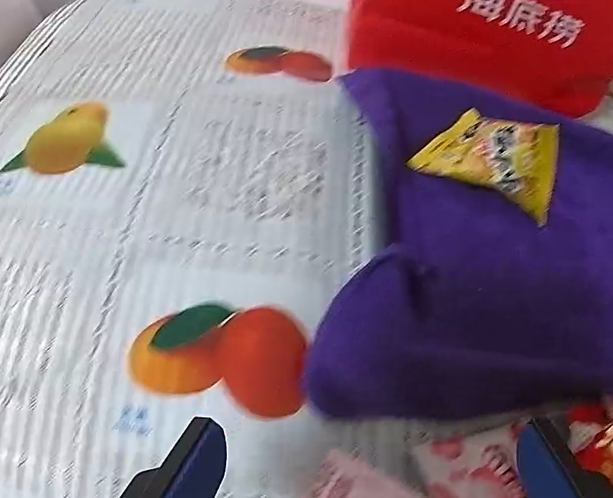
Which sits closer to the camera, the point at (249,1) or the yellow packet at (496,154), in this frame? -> yellow packet at (496,154)
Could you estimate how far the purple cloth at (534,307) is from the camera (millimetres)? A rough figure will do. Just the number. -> 237
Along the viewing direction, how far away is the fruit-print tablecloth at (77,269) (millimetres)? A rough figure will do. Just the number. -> 219
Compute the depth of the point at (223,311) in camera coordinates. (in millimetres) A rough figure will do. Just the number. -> 216
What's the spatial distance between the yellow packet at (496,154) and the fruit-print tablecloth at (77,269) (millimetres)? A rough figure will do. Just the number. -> 237
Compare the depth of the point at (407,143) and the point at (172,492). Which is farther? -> point at (407,143)
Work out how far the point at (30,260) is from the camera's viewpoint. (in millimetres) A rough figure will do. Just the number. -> 218
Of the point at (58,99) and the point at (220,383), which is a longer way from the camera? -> point at (58,99)
